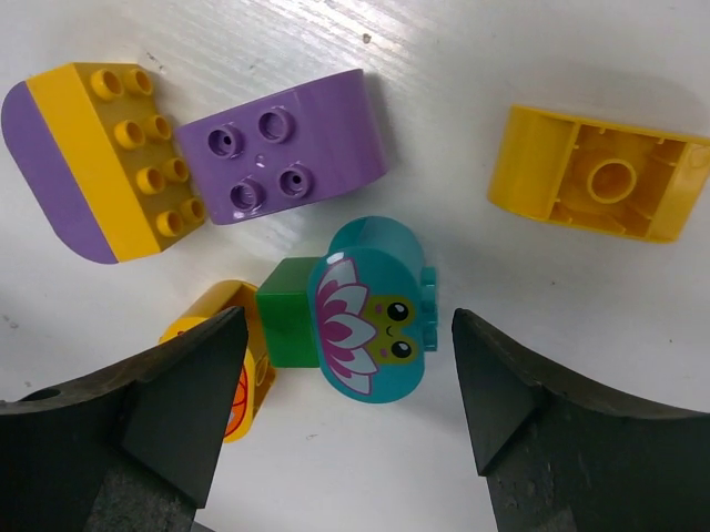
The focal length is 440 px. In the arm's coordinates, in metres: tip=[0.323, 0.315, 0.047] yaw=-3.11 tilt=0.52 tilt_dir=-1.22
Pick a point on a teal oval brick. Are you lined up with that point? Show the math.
Teal oval brick: at (372, 305)
Spot straight below the gripper: (347, 318)
Offset right in the image: about 0.009 m
Offset up in the image: about 0.007 m
Image right, in the arm's axes = (cos(yaw), sin(yaw)) = (cos(-3.11), sin(-3.11)) = (-1.000, -0.032)
Image up, in the arm's axes = (-sin(yaw), cos(yaw)) = (0.032, -1.000)
Move = offset right * image right + offset up * image up = 0.009 * (-1.000, -0.032) + 0.007 * (0.032, -1.000) = (-0.009, -0.007) m
Target = tip + move = (0.323, 0.315) + (-0.009, -0.007) = (0.314, 0.308) m
Length of the move = sqrt((-0.009)^2 + (-0.007)^2) = 0.011 m
Lined up (within 0.02 m)? 0.011 < 0.02, so yes
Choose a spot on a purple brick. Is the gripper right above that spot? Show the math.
Purple brick: at (295, 150)
Spot straight below the gripper: (347, 318)
Offset right in the image: about -0.011 m
Offset up in the image: about 0.057 m
Image right, in the arm's axes = (cos(yaw), sin(yaw)) = (cos(-3.11), sin(-3.11)) = (-1.000, -0.032)
Image up, in the arm's axes = (-sin(yaw), cos(yaw)) = (0.032, -1.000)
Move = offset right * image right + offset up * image up = -0.011 * (-1.000, -0.032) + 0.057 * (0.032, -1.000) = (0.013, -0.057) m
Target = tip + move = (0.323, 0.315) + (0.013, -0.057) = (0.336, 0.258) m
Length of the move = sqrt(0.013^2 + (-0.057)^2) = 0.058 m
Lined up (within 0.02 m)? 0.058 >= 0.02, so no
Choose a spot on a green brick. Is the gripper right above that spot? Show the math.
Green brick: at (285, 310)
Spot straight below the gripper: (347, 318)
Offset right in the image: about -0.021 m
Offset up in the image: about 0.002 m
Image right, in the arm's axes = (cos(yaw), sin(yaw)) = (cos(-3.11), sin(-3.11)) = (-1.000, -0.032)
Image up, in the arm's axes = (-sin(yaw), cos(yaw)) = (0.032, -1.000)
Move = offset right * image right + offset up * image up = -0.021 * (-1.000, -0.032) + 0.002 * (0.032, -1.000) = (0.021, -0.001) m
Target = tip + move = (0.323, 0.315) + (0.021, -0.001) = (0.344, 0.314) m
Length of the move = sqrt(0.021^2 + (-0.001)^2) = 0.021 m
Lined up (within 0.02 m)? 0.021 >= 0.02, so no
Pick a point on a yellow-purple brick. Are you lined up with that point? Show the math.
Yellow-purple brick: at (94, 161)
Spot straight below the gripper: (347, 318)
Offset right in the image: about -0.081 m
Offset up in the image: about 0.052 m
Image right, in the arm's axes = (cos(yaw), sin(yaw)) = (cos(-3.11), sin(-3.11)) = (-1.000, -0.032)
Image up, in the arm's axes = (-sin(yaw), cos(yaw)) = (0.032, -1.000)
Move = offset right * image right + offset up * image up = -0.081 * (-1.000, -0.032) + 0.052 * (0.032, -1.000) = (0.083, -0.049) m
Target = tip + move = (0.323, 0.315) + (0.083, -0.049) = (0.406, 0.266) m
Length of the move = sqrt(0.083^2 + (-0.049)^2) = 0.096 m
Lined up (within 0.02 m)? 0.096 >= 0.02, so no
